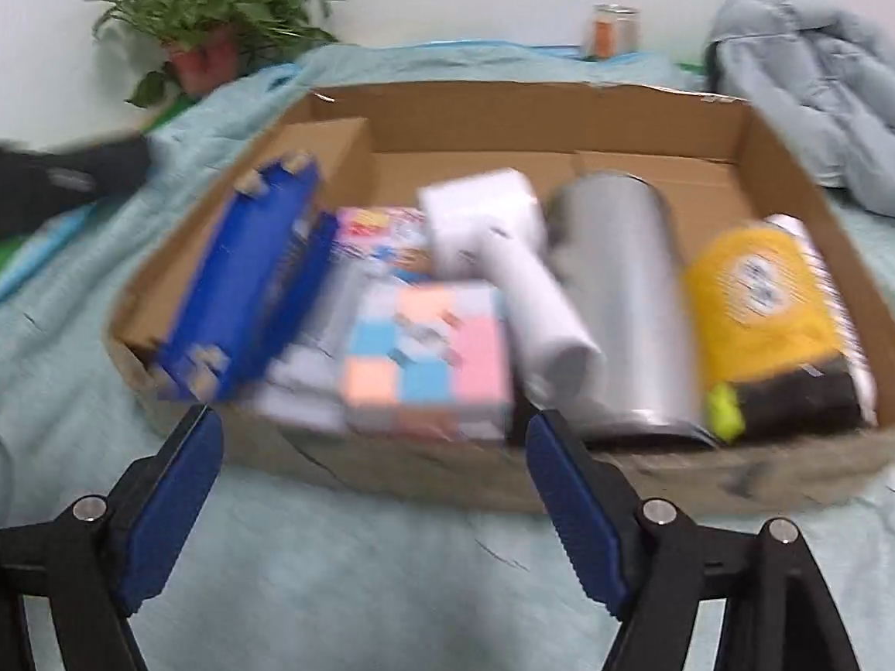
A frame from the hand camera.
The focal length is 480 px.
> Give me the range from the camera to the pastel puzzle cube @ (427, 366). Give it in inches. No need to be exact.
Estimated at 7 in.
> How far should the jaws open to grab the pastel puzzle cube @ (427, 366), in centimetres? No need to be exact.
6 cm or so.
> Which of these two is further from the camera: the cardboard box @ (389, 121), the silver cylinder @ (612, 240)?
The more distant is the cardboard box.
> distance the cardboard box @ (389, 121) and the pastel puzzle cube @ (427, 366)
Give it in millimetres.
The distance is about 389 mm.
